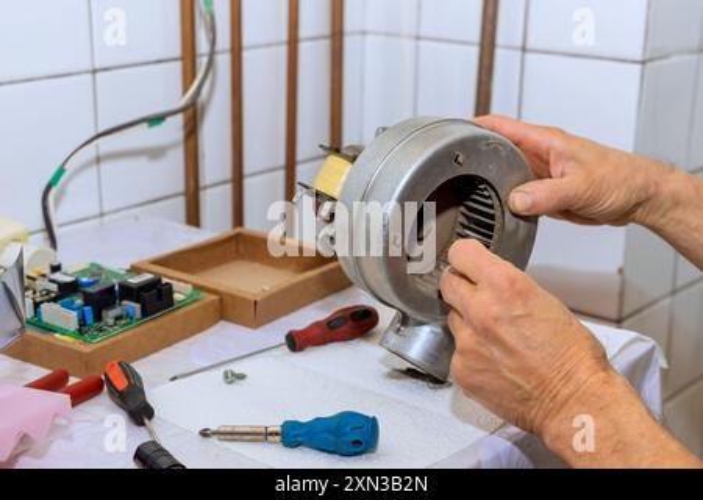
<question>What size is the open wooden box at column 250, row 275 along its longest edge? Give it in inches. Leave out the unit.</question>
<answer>7</answer>
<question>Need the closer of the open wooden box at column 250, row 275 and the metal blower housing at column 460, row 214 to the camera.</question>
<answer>metal blower housing</answer>
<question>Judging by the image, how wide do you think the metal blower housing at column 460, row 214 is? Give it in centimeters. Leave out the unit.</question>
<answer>17</answer>
